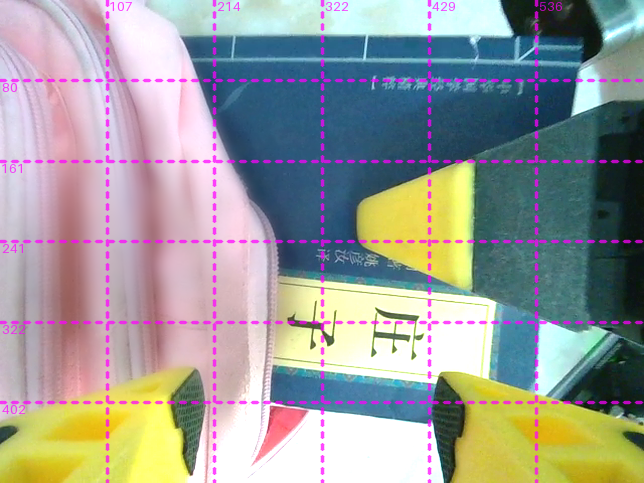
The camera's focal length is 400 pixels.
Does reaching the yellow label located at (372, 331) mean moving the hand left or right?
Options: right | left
right
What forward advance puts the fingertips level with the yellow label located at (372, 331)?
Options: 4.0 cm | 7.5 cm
4.0 cm
